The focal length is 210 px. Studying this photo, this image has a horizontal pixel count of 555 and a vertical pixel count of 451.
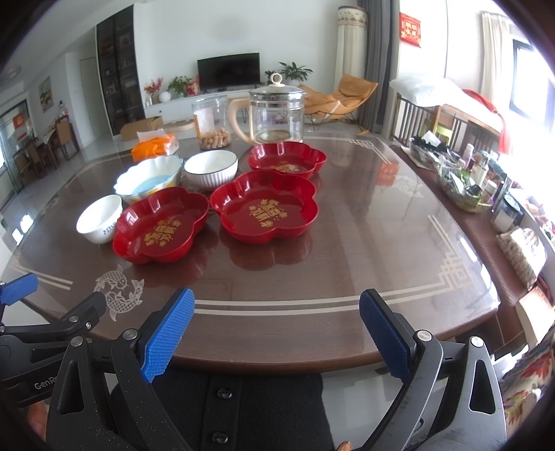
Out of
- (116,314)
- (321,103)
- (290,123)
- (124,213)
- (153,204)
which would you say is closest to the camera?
(116,314)

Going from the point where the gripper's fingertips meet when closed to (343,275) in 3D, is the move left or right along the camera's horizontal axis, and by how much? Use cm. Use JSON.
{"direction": "right", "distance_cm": 9.6}

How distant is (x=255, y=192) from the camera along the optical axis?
0.414 m

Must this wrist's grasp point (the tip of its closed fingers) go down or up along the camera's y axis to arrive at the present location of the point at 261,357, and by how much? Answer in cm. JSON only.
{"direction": "down", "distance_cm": 10.5}

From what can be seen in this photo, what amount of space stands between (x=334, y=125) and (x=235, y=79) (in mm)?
1522

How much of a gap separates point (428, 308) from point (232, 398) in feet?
0.933

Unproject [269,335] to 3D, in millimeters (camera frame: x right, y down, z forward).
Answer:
(-6, 123, 227)

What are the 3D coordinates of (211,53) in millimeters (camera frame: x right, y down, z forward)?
(-873, -2449, 2139)

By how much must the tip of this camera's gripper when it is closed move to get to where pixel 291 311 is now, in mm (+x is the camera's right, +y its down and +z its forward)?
(20, 64, 120)

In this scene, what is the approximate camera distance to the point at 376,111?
2.074m

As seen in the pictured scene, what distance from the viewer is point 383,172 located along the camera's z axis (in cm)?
50.3

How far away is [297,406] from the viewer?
183mm

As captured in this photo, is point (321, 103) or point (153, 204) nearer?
point (153, 204)

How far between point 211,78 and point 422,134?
2747mm

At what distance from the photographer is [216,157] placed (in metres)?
0.454

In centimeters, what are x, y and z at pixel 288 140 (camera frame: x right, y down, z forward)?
(4.0, -25.0, 56.3)

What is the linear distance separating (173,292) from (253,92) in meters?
0.502

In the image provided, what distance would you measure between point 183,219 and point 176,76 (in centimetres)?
321.2

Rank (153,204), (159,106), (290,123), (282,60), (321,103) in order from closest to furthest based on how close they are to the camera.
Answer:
(153,204) < (290,123) < (321,103) < (282,60) < (159,106)

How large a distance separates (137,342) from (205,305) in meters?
0.202

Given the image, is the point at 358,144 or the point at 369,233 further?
the point at 358,144

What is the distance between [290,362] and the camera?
0.667 feet

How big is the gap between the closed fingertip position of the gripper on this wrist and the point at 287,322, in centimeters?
13.3

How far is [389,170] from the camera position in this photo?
51.5 centimetres

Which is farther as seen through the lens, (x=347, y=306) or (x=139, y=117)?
(x=139, y=117)

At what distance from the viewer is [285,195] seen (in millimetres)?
409

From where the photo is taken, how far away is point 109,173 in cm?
56.1
